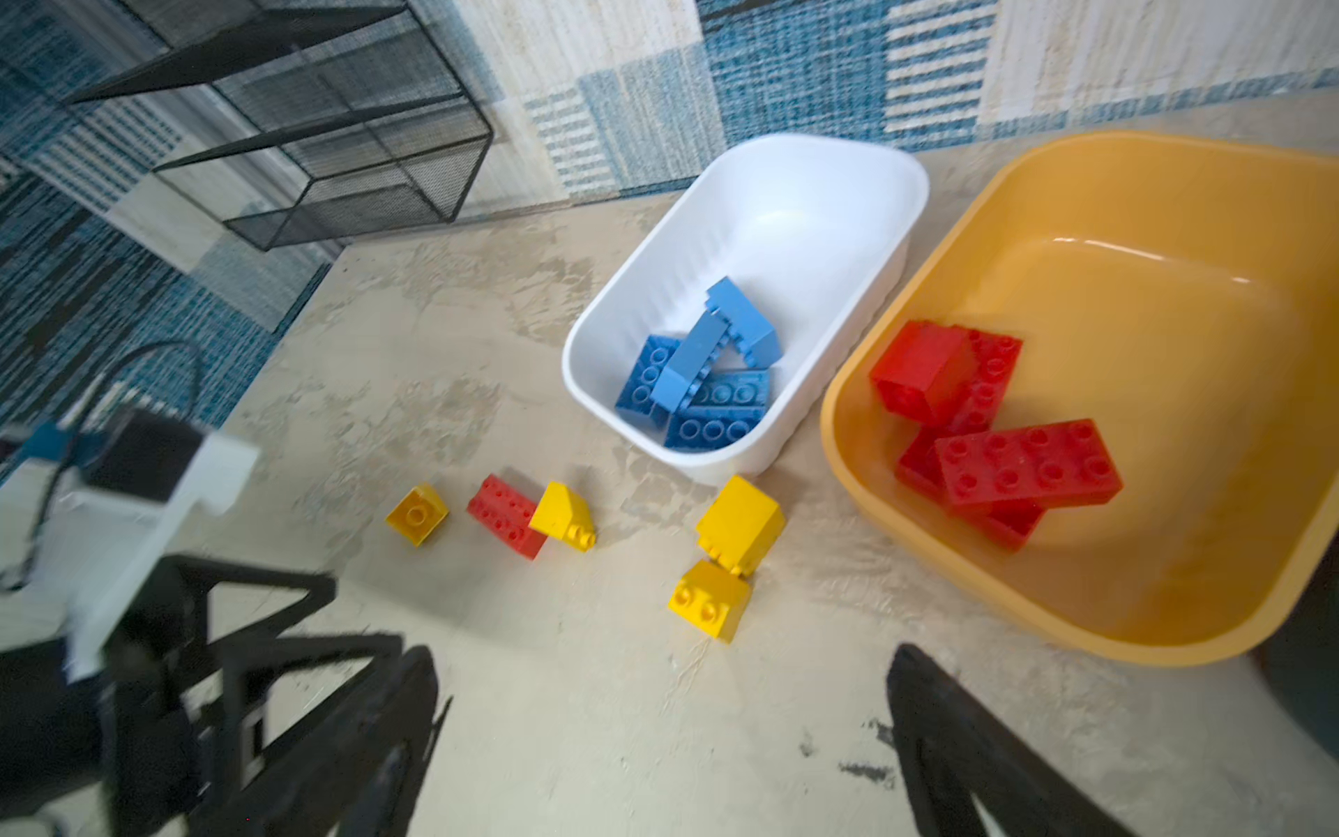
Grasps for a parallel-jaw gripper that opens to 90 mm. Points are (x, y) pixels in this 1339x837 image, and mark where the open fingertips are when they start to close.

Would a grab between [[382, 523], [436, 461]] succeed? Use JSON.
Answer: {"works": false, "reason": "misses"}

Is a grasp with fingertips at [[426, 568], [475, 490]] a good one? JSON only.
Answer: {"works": false, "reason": "misses"}

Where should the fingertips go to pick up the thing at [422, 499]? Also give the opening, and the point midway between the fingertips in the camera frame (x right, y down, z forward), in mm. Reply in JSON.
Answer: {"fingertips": [[405, 557], [448, 479]], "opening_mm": 63, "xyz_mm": [-187, 78, 375]}

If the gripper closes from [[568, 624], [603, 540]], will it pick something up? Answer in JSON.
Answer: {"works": false, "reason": "slips"}

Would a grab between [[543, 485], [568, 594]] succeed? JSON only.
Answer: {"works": false, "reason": "slips"}

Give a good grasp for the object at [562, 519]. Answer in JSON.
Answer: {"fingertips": [[554, 560], [598, 489]]}

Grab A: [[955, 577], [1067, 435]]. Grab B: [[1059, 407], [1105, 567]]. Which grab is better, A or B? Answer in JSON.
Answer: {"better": "B", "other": "slips"}

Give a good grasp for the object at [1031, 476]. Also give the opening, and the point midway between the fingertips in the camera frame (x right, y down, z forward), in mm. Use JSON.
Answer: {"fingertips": [[1004, 578], [1015, 415]], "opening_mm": 81, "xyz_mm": [171, 36, 231]}

